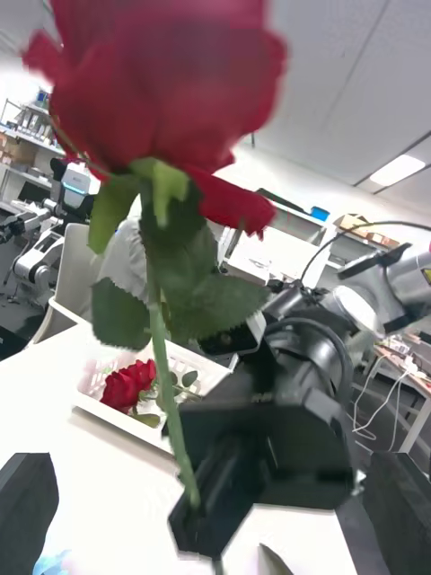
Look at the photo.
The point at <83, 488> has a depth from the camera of 0.495 metres.
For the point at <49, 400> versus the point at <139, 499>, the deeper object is the point at <49, 400>.
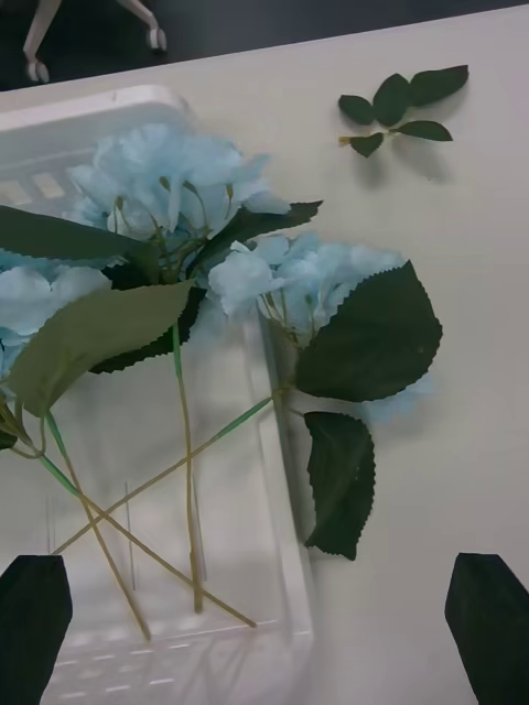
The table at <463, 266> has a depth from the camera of 0.347 metres.
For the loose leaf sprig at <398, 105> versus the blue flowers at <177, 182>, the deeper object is the loose leaf sprig.
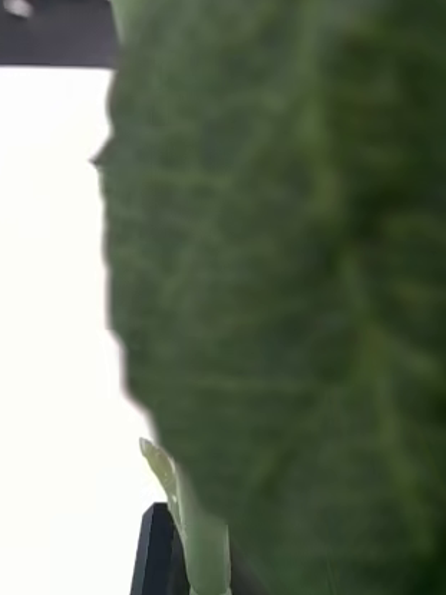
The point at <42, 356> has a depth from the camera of 0.422 metres.
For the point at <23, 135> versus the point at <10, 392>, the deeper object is the point at <23, 135>.
